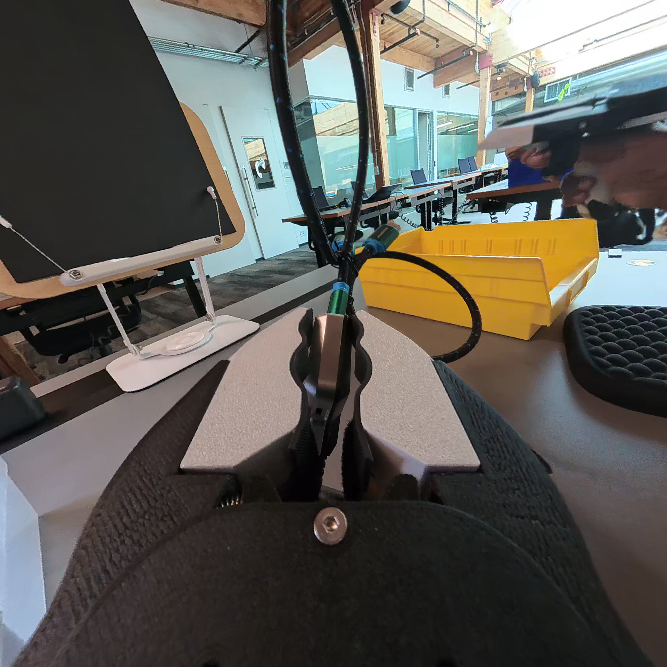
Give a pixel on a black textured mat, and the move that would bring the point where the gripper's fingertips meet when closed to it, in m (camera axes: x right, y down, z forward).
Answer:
(620, 357), offset (0.253, 0.031, 0.103)

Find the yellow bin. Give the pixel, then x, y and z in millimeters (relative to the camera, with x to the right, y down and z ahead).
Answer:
(487,281), at (176, -59, 319)

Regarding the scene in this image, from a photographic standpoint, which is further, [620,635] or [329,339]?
[329,339]

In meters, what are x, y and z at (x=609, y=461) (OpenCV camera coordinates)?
(0.187, 0.087, 0.189)

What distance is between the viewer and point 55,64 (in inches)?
13.73

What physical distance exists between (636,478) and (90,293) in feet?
6.219

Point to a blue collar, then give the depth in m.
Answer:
(340,287), 0.132 m

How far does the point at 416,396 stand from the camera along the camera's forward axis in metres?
0.080

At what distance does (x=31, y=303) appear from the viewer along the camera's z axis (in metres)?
1.275

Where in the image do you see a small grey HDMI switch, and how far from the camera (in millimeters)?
(326, 364), 110 millimeters

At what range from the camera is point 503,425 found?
72 mm

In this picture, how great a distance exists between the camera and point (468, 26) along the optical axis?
4.914 metres

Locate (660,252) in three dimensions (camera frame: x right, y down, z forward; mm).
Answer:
(582, -144, 498)

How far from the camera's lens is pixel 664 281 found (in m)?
0.400

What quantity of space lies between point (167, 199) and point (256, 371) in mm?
455

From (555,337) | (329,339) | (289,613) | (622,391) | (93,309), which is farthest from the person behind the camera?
(93,309)

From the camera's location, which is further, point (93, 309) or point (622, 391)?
point (93, 309)

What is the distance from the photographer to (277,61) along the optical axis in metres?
0.089

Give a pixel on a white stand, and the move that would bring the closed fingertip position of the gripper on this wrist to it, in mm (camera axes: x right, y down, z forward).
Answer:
(167,353), offset (-274, 43, 319)

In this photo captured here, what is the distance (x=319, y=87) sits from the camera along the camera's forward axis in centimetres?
481.7

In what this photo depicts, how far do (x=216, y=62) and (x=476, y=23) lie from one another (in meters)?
4.537

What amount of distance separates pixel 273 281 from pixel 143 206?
3419 millimetres
